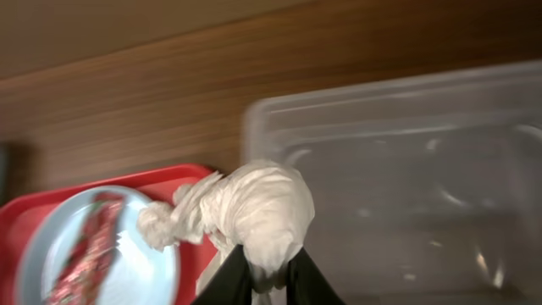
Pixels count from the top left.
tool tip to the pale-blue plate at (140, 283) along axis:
136 mm
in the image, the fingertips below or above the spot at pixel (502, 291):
above
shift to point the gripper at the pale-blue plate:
139 mm to the left / 181 mm down
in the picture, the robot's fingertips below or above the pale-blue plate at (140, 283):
above
